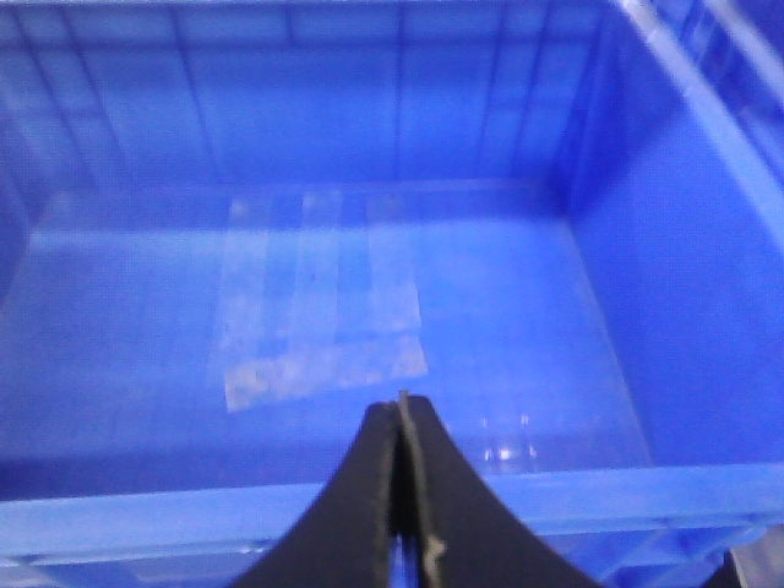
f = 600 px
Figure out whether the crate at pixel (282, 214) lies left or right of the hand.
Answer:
left
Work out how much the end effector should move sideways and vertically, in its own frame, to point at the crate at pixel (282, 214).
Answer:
8.7 centimetres to the left, then 4.5 centimetres down
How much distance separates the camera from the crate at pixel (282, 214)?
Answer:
46.6 centimetres
